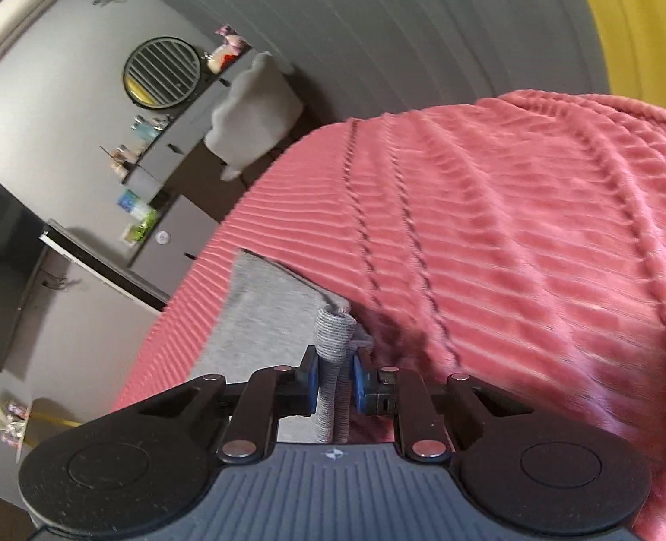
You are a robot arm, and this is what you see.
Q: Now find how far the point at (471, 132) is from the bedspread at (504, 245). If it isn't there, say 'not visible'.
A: 15.6 cm
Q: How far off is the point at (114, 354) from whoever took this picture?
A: 162.7 cm
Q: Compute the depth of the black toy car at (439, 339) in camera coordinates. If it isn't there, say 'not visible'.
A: not visible
